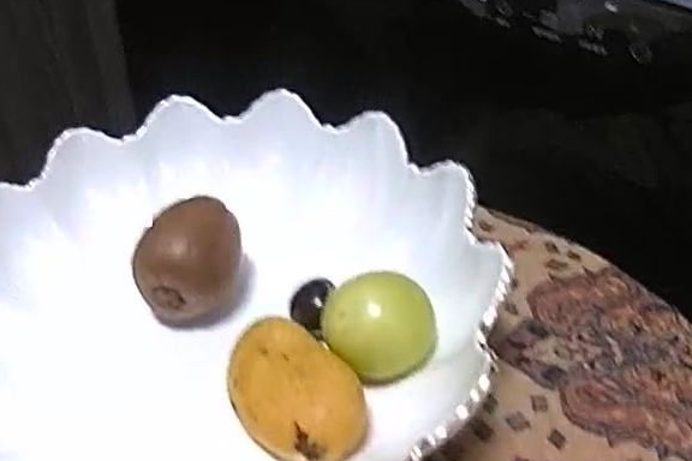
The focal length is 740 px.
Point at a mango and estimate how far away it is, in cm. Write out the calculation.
Pixel: (297, 394)
Opposite edges: (255, 443), (334, 354)
Size in the image = √((334 − 255)² + (443 − 354)²) = 119 px
True size ≈ 4.9 cm
Depth = focal length × true size ÷ size in the image = 740 × 4.9 ÷ 119 = 30.5 cm
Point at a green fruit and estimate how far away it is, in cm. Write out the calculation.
Pixel: (381, 324)
Opposite edges: (341, 283), (424, 366)
Size in the image = √((424 − 341)² + (366 − 283)²) = 117 px
True size ≈ 5.0 cm
Depth = focal length × true size ÷ size in the image = 740 × 5.0 ÷ 117 = 31.6 cm
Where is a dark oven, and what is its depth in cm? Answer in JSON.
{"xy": [529, 46], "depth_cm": 40.7}
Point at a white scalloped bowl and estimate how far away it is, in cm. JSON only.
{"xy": [36, 382], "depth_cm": 32.8}
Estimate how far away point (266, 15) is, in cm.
48.5
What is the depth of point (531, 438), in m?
0.328
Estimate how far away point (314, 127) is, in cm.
38.9
